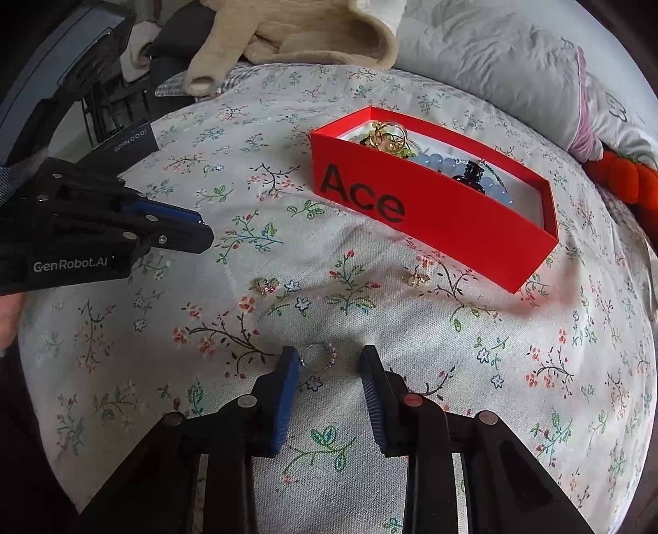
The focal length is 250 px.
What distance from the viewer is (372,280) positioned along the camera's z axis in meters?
0.148

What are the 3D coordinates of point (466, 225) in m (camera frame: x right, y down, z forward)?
(0.083, -0.039, 0.136)

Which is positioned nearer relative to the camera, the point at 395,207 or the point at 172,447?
the point at 172,447

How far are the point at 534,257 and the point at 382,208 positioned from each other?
0.108 metres

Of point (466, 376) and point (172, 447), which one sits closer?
point (172, 447)

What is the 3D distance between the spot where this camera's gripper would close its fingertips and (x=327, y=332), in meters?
0.014

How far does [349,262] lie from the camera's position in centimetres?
15.7

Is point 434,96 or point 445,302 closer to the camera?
point 445,302

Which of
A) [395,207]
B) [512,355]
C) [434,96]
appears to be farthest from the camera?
[434,96]

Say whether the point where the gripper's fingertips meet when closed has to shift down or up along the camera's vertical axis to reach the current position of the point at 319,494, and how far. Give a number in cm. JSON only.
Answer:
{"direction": "down", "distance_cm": 4.8}

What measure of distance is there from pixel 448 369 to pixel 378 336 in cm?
4.2

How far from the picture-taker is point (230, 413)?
0.226 ft

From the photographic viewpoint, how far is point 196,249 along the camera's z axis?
0.137 m

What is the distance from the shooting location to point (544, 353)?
0.119 metres

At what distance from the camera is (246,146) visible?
0.786 feet

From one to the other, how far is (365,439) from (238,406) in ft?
0.194

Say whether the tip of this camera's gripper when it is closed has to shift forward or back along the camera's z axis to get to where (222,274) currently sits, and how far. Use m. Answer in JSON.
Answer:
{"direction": "forward", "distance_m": 0.020}

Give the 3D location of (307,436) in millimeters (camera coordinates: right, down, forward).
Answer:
(-10, 63, 96)

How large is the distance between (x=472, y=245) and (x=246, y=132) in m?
0.281

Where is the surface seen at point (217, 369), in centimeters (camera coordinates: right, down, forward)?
(-5.8, 4.1, 11.6)

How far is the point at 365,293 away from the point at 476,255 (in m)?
0.080

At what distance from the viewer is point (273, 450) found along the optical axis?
0.063m

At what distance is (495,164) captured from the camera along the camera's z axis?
0.161 m

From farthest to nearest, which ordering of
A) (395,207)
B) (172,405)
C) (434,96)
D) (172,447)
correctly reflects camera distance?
(434,96), (395,207), (172,405), (172,447)

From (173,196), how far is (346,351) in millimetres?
202

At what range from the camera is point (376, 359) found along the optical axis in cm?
10.4

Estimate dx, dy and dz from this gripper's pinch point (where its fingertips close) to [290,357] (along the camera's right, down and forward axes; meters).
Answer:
(-0.018, -0.007, -0.023)
